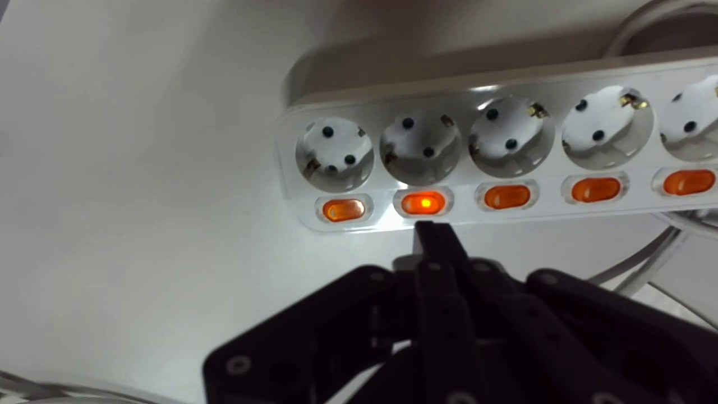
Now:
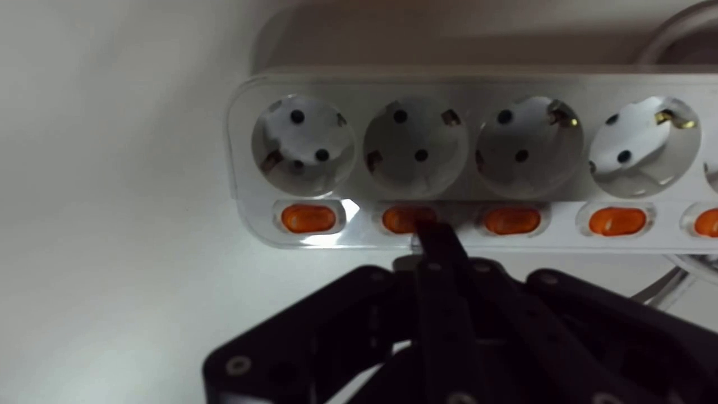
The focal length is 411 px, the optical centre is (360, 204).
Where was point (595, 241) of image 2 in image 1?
[579, 207]
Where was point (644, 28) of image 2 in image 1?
[609, 26]
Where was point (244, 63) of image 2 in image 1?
[283, 93]
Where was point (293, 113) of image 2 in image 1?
[324, 129]
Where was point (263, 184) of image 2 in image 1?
[306, 186]
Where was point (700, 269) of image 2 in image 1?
[690, 225]
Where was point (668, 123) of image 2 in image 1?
[630, 105]
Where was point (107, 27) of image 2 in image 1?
[180, 79]
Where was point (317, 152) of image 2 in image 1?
[346, 158]
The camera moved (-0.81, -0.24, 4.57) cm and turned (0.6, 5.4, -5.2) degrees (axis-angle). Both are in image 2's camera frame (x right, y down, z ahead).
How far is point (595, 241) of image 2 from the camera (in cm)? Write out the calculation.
Match in image 1: (579, 207)
Lens distortion: small
Without the rotation = (579, 207) rotated by (-0.6, -5.4, 5.2) degrees = (530, 228)
Parallax in x = 530 - 595 = -65 px
Pixels from centre = 530 - 360 = 170 px
Depth = (focal length * move right - pixels from centre * move ahead) / parallax = (411 * (-0.81) - 170 * 4.57) / (-65) = (-332.91 - 776.9) / (-65) = -1109.81 / (-65) = 17.1 cm
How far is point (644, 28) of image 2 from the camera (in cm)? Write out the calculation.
Match in image 1: (609, 26)
Lens distortion: small
Without the rotation = (609, 26) rotated by (-0.6, -5.4, 5.2) degrees = (572, 60)
Parallax in x = 572 - 644 = -72 px
Pixels from centre = 572 - 360 = 212 px
Depth = (focal length * move right - pixels from centre * move ahead) / parallax = (411 * (-0.81) - 212 * 4.57) / (-72) = (-332.91 - 968.84) / (-72) = -1301.75 / (-72) = 18.1 cm
